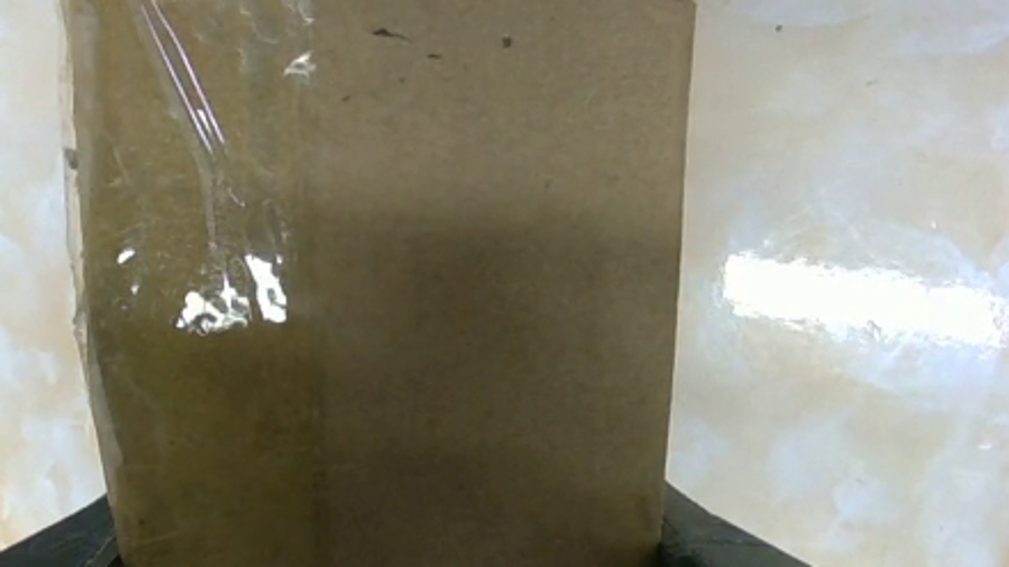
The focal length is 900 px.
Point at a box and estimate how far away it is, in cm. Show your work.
Pixel: (383, 170)
Opposite edges: (97, 406), (666, 406)
Size in the image = 666 - 97 = 569 px
Physical size ≈ 5.7 cm
Depth = focal length · physical size / size in the image = 900 · 5.7 / 569 = 9.0 cm
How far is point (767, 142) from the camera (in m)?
0.177
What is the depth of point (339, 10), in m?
0.082
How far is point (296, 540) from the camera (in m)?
0.091
